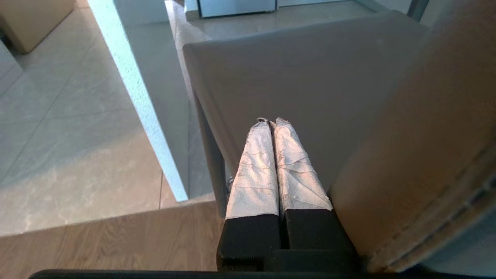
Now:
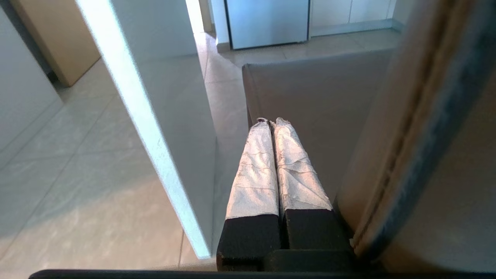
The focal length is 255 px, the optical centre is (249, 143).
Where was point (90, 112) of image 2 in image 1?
[55, 79]
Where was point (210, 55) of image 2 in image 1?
[179, 23]
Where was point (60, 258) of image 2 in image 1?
[42, 210]
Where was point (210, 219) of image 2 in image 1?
[186, 169]
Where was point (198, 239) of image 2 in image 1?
[176, 181]
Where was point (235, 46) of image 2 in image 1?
[203, 14]
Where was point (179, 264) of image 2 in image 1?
[159, 207]
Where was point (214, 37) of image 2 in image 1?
[182, 5]
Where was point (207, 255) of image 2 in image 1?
[185, 199]
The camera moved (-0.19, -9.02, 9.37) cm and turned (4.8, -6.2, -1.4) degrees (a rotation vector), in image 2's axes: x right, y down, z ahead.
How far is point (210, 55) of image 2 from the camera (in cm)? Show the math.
Same point in image 1: (179, 23)
Lens distortion: small
With the camera's turn undone = (179, 23) rotated by (-4.8, 6.2, 1.4) degrees = (212, 49)
Shift in y = 49 - 55 = -6 px, too small to triangulate
Depth: about 217.1 cm
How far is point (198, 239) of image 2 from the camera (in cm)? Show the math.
Same point in image 1: (176, 181)
Lens distortion: small
With the camera's turn undone = (176, 181) rotated by (-4.8, 6.2, 1.4) degrees = (203, 200)
Shift in y = 200 - 239 = -39 px
Pixels from centre = 200 - 143 = 57 px
Depth = (focal length * move down - pixels from centre * move ahead) / shift = (255 * (-9.02) - 57 * 9.37) / (-39) = (-2300.1 - 534.09) / (-39) = -2834.19 / (-39) = 72.7 cm
